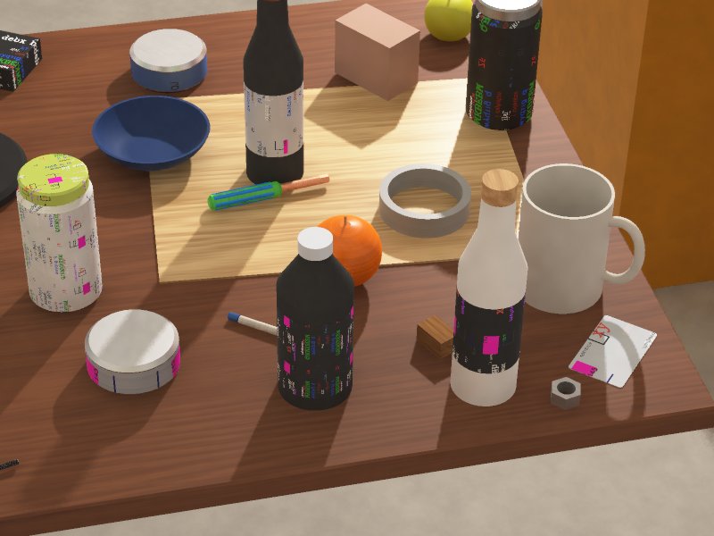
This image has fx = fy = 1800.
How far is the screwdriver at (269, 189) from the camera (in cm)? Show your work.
True size ~ 12.9 cm
Endpoints: (208, 203), (329, 177)
Size in pixels = sqrt((329 - 208)**2 + (203 - 177)**2) = 124 px
Distance from the camera = focal length * true size / size in pixels = 1800 * 12.9 / 124 = 187.3 cm
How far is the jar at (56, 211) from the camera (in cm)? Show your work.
True size ~ 15.0 cm
Endpoints: (49, 155), (70, 311)
Size in pixels = sqrt((70 - 49)**2 + (311 - 155)**2) = 157 px
Distance from the camera = focal length * true size / size in pixels = 1800 * 15.0 / 157 = 172.0 cm
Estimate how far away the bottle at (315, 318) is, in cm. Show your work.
True size ~ 6.6 cm
Endpoints: (277, 318), (352, 318)
Size in pixels = 352 - 277 = 75 px
Distance from the camera = focal length * true size / size in pixels = 1800 * 6.6 / 75 = 158.4 cm
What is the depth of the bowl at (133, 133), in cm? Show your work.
True size ~ 12.2 cm
Endpoints: (92, 133), (209, 133)
Size in pixels = 209 - 92 = 117 px
Distance from the camera = focal length * true size / size in pixels = 1800 * 12.2 / 117 = 187.7 cm
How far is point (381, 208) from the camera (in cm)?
181.3
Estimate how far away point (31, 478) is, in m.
1.54
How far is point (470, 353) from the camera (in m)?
1.58
